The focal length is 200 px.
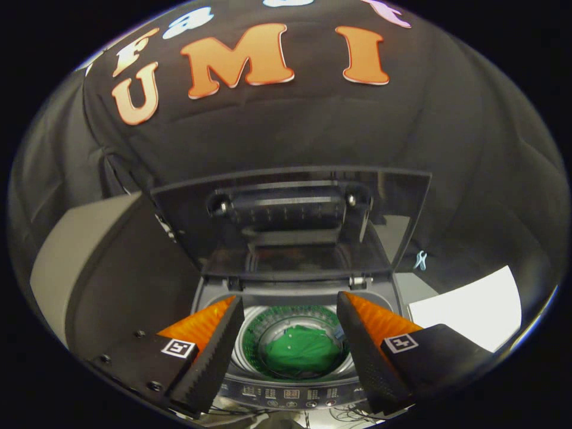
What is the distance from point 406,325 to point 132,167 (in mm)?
1209

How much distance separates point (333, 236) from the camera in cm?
27.2

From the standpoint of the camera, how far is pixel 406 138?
0.562 meters

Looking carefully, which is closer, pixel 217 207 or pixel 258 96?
pixel 217 207

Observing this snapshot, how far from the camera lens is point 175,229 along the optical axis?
28.6cm

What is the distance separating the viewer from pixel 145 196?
258 mm

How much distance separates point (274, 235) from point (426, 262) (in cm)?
107.6

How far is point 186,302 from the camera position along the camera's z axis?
0.326 m

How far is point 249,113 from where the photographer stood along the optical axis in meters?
0.576

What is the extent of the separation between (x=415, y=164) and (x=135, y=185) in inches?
54.65

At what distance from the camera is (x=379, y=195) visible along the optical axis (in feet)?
0.728

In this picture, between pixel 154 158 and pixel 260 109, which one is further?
pixel 154 158

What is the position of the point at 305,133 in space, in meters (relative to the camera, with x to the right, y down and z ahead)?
(0.065, -0.317, 0.612)

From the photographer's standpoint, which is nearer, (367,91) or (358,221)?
(358,221)

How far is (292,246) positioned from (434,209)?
78.0 cm

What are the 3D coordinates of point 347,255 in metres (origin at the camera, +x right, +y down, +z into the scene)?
(0.099, 0.074, 0.295)

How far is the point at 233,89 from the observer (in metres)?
0.512
